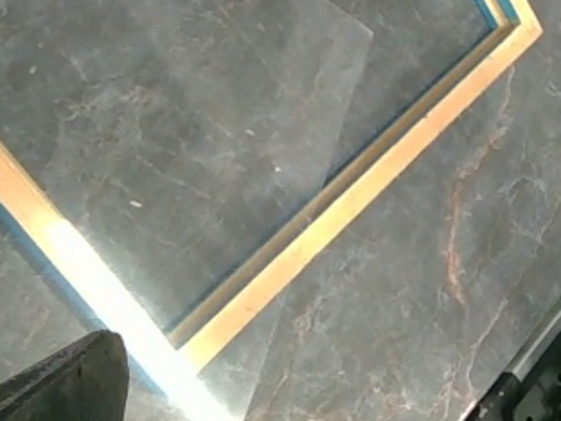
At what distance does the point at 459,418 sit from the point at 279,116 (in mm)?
211

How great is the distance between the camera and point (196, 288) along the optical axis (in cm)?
38.9

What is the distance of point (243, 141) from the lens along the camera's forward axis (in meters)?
0.410

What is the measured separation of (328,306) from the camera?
1.392ft

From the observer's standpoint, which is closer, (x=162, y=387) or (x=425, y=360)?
(x=162, y=387)

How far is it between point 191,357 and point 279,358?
0.054m

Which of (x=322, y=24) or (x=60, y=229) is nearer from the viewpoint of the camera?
(x=60, y=229)

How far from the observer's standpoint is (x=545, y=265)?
0.510 meters

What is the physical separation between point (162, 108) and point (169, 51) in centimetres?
2.9

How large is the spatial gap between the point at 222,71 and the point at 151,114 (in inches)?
1.79

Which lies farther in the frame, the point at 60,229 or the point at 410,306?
the point at 410,306

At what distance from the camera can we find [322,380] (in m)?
0.418

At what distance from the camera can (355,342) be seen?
0.430 meters

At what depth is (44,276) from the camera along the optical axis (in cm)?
35.5

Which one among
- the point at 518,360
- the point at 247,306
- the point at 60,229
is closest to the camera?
the point at 60,229

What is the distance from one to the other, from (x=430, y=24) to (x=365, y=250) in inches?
5.94

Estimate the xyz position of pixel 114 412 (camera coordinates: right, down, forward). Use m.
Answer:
(-0.030, 0.037, 0.143)

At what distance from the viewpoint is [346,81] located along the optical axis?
1.458ft

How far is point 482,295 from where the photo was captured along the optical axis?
47.9cm

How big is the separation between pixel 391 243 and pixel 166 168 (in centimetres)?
14.0

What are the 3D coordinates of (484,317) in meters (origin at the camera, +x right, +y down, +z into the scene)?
(0.129, 0.068, 0.478)

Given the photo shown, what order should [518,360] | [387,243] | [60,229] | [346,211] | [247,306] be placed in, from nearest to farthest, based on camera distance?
[60,229], [247,306], [346,211], [387,243], [518,360]

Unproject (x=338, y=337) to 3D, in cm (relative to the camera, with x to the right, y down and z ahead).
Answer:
(3.3, 7.0, 42.6)
